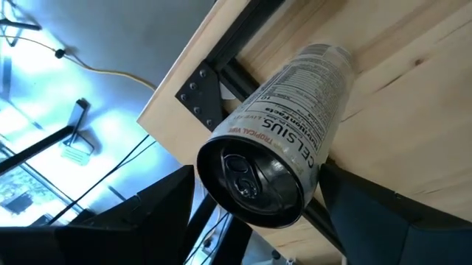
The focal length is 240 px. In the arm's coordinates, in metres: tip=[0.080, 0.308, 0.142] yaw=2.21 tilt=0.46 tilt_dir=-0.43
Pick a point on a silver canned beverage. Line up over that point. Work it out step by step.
Silver canned beverage: at (262, 154)
Spot straight below the gripper: (259, 176)
Gap right in the picture ≈ 0.002 m
Gap up in the picture ≈ 0.018 m
Picture right, in the arm's axes = (cos(yaw), sin(yaw)) = (cos(2.21), sin(2.21)) = (-0.597, 0.803)
Picture up, in the arm's axes = (-sin(yaw), cos(yaw)) = (-0.803, -0.597)
Move = gap right * picture right + gap up * picture up = 0.002 * (-0.597, 0.803) + 0.018 * (-0.803, -0.597) = (-0.016, -0.009) m
New position = tip + move = (0.080, 0.308) + (-0.016, -0.009) = (0.064, 0.299) m
Length of the move = sqrt((-0.016)^2 + (-0.009)^2) = 0.018 m
Lined up already (within 0.02 m)? 0.018 < 0.02, so yes
